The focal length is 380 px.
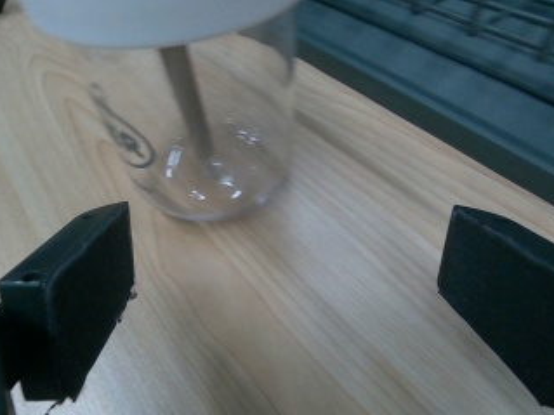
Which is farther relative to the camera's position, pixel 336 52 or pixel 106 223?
pixel 336 52

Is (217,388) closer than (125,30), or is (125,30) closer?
(125,30)

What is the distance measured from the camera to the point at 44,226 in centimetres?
15.9

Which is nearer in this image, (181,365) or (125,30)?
(125,30)

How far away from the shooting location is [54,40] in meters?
0.259

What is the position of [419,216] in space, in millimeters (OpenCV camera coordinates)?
(58, 4, 160)

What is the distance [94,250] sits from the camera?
0.232 feet

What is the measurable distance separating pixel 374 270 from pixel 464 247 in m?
0.059

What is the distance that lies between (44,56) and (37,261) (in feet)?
0.809

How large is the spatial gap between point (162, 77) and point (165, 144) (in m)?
0.024

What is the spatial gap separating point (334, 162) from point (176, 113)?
0.295 ft

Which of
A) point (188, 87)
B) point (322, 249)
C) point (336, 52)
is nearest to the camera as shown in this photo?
point (188, 87)

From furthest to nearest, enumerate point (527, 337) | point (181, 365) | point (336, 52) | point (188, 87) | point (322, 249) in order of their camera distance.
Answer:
point (336, 52), point (322, 249), point (181, 365), point (188, 87), point (527, 337)

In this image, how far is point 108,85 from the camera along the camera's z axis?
0.330 ft

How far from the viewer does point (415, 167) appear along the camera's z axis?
177mm

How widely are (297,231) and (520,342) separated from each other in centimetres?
9.0

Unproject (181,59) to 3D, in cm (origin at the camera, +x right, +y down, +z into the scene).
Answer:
(-2.4, -3.7, 9.3)

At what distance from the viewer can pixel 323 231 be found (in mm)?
155

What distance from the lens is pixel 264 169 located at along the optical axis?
0.145 meters

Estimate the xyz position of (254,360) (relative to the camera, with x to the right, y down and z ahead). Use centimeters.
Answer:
(-0.8, 5.1, 12.5)

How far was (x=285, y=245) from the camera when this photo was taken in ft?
0.498

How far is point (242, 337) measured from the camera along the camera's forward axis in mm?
130
